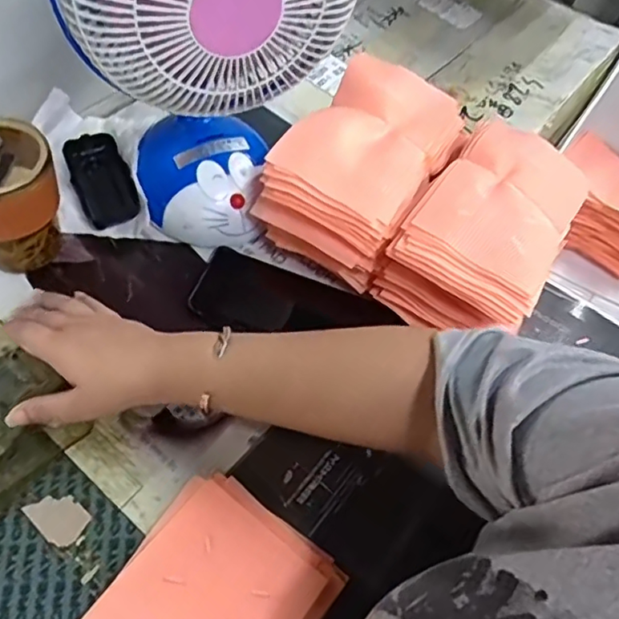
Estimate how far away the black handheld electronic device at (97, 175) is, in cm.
56.2
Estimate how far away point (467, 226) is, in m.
0.47
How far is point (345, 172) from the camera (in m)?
0.49
